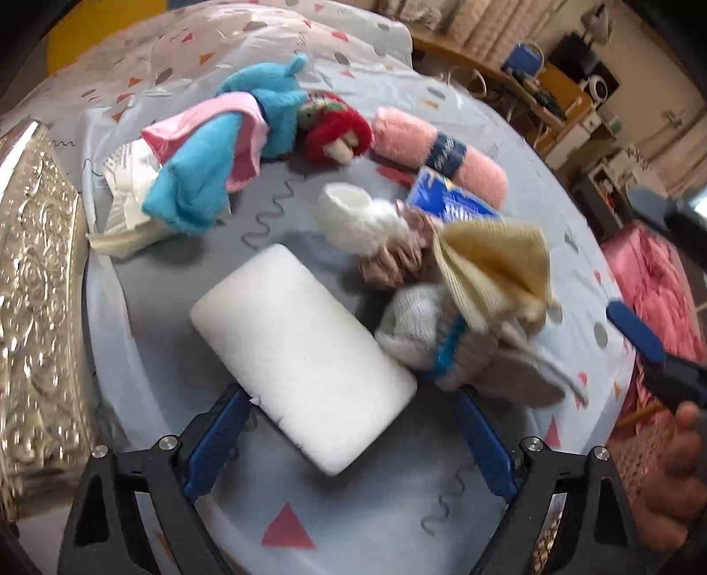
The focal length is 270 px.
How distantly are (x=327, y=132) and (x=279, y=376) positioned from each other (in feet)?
0.445

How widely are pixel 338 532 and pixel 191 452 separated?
80 millimetres

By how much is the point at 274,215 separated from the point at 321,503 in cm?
15.3

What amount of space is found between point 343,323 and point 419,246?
4.8cm

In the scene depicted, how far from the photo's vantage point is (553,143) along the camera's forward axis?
1144mm

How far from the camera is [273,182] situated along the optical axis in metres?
0.156

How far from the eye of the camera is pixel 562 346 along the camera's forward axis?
0.172m

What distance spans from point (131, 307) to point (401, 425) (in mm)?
151

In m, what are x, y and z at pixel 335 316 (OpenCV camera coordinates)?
(-0.007, 0.004, 0.113)

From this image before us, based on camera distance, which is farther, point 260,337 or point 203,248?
point 203,248

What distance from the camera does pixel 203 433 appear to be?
7.1 centimetres

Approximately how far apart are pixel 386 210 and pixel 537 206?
0.241 metres

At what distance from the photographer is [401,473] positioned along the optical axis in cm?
11.2

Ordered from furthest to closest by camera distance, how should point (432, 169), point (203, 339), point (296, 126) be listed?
point (432, 169)
point (296, 126)
point (203, 339)

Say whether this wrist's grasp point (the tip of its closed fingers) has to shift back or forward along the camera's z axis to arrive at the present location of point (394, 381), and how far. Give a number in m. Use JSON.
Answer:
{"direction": "back", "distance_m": 0.021}

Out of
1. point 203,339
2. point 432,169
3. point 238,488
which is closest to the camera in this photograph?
point 238,488

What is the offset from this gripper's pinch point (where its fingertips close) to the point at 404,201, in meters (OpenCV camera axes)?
(0.037, -0.109, 0.046)

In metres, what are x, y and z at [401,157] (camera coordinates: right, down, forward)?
(0.037, -0.112, 0.176)

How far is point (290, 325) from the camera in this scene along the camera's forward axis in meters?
0.108

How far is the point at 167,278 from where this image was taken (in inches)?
4.66

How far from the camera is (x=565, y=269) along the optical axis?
0.212 metres

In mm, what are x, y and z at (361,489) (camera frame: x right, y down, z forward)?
(5, 83, 105)

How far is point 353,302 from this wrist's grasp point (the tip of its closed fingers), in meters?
0.039

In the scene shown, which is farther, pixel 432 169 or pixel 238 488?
pixel 432 169

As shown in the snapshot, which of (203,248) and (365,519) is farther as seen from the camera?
(203,248)

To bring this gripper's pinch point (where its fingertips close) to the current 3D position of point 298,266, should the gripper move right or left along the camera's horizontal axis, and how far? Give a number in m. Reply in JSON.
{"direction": "left", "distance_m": 0.023}

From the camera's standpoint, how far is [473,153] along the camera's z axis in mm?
170
